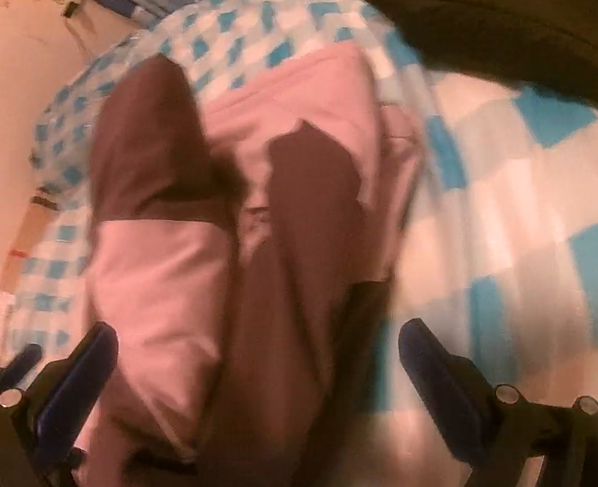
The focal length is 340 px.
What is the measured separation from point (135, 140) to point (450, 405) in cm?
18.7

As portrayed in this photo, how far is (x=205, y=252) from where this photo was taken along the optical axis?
0.570ft

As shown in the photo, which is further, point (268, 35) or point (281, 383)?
point (268, 35)

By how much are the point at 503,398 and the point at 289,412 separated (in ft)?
0.294

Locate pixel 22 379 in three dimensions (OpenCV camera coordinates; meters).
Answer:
(-0.217, 0.115, 0.190)

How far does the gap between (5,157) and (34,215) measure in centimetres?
28.3

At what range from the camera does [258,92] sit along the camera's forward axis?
23.7 centimetres

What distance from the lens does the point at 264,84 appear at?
23.7 cm

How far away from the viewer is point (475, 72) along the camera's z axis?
20.8 cm

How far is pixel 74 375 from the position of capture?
7.2cm

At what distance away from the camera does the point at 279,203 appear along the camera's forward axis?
17.3cm

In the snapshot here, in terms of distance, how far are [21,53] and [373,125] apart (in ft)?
5.155

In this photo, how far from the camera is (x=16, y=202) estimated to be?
0.899 metres

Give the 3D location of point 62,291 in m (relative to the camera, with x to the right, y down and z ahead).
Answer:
(-0.627, 0.139, 0.744)

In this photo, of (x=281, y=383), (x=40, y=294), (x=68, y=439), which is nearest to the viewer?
(x=68, y=439)

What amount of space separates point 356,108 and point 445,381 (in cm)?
16.2

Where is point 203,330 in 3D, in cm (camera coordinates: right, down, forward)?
(-4.7, 4.4, 16.0)

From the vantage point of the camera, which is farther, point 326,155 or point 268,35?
point 268,35

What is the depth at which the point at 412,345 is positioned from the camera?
0.334ft

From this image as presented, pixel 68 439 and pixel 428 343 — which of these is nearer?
pixel 68 439

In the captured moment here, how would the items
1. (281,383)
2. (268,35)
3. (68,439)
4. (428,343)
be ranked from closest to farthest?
(68,439), (428,343), (281,383), (268,35)

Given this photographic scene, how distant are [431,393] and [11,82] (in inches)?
62.03

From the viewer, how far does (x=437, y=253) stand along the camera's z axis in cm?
17.9
